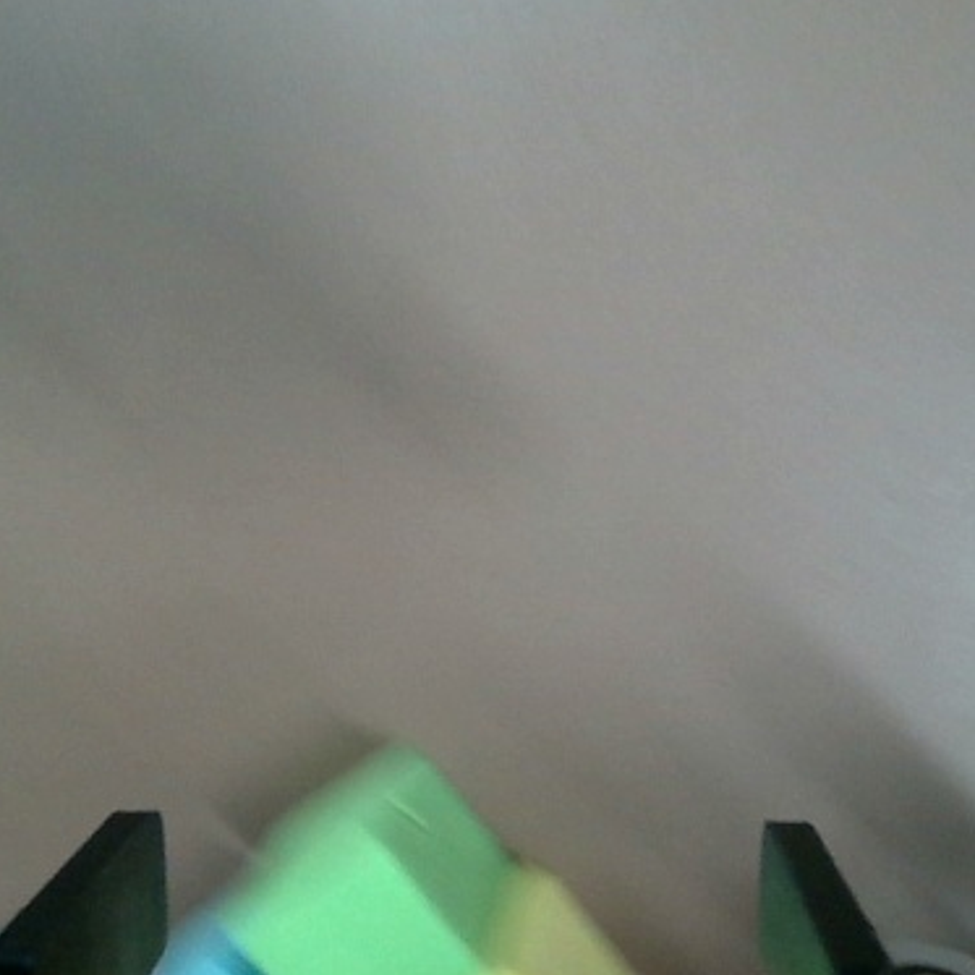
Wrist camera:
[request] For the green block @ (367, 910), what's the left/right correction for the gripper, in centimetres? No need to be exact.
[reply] left 4 centimetres
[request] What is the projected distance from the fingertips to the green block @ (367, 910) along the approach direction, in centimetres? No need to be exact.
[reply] approximately 14 centimetres
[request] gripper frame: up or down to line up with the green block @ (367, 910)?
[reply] down
